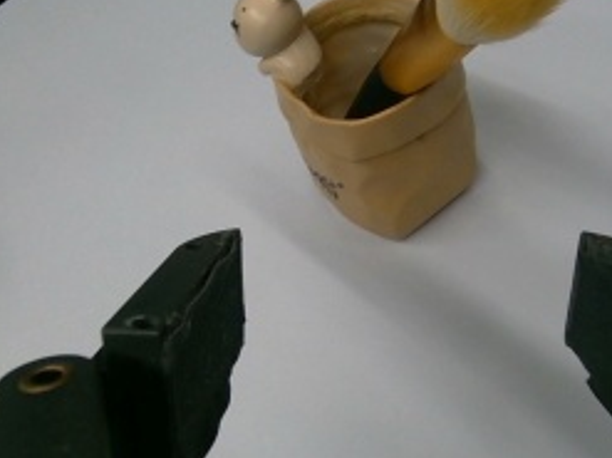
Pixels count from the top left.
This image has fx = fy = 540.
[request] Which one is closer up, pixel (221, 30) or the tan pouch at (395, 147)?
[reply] It looks like the tan pouch at (395, 147) is nearer.
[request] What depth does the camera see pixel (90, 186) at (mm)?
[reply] 332 mm or so.
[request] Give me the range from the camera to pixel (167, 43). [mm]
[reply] 386 mm, roughly.
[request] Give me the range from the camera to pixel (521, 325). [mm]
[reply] Around 199 mm.
